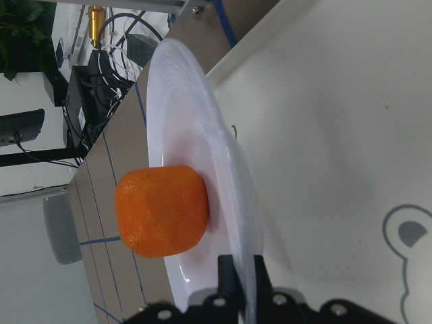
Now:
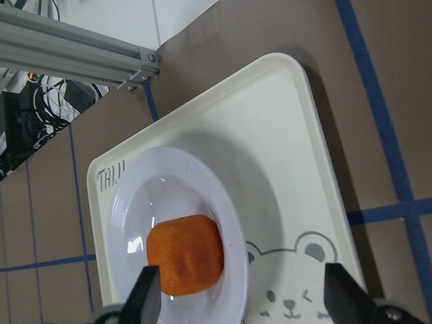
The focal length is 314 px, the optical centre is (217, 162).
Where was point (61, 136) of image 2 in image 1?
[129, 96]
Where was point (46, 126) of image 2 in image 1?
[116, 92]
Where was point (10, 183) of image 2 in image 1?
[94, 156]
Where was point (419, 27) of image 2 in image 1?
out of view
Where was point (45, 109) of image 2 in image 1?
[112, 74]
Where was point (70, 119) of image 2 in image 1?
[136, 78]
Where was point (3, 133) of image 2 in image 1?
[81, 108]
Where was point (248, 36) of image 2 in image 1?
out of view
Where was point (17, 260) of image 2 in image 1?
[112, 231]
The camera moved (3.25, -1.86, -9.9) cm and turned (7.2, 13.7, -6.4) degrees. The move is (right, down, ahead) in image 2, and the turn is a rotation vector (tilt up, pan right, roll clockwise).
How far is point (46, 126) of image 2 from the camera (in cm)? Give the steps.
In image 1: (116, 92)
Lens distortion: small
With the camera's turn undone = (116, 92) rotated by (-7.2, -13.7, 6.4) degrees = (36, 111)
Parallax in y = 111 - 126 = -15 px
Pixels from centre = 111 - 162 = -51 px
Depth = (focal length · move down - pixels from centre · move ahead) / parallax = (314 · (-1.86) - (-51) · (-9.9)) / (-15) = (-584.04 - 504.9) / (-15) = -1088.94 / (-15) = 72.6 cm
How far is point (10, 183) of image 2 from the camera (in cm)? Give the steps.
In image 1: (94, 156)
Lens distortion: small
With the camera's turn undone = (94, 156) rotated by (-7.2, -13.7, 6.4) degrees = (-5, 177)
Parallax in x = -5 - 10 = -15 px
Pixels from centre = -5 - 217 = -222 px
Depth = (focal length · move right - pixels from centre · move ahead) / parallax = (314 · 3.25 - (-222) · (-9.9)) / (-15) = (1020.5 - 2197.8) / (-15) = -1177.3 / (-15) = 78.5 cm
